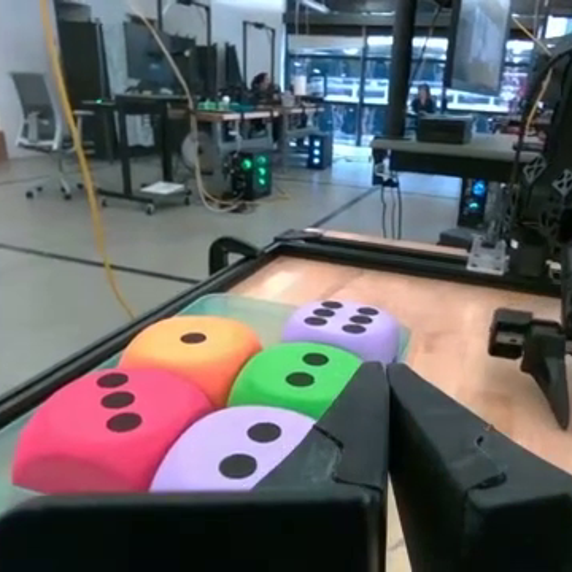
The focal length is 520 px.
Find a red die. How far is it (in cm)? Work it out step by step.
Location: (100, 434)
Edge pixels: (21, 432), (183, 429)
Apparent size = sqrt((183 - 21)**2 + (432 - 429)**2) = 162 px
True size ~ 8.0 cm
Depth = focal length * true size / apparent size = 520 * 8.0 / 162 = 25.7 cm
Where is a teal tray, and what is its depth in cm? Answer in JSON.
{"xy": [262, 315], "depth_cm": 43.7}
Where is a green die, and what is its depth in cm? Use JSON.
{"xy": [294, 378], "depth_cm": 30.4}
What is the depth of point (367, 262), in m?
0.77
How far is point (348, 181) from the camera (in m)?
5.78
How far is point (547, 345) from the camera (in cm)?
43.0
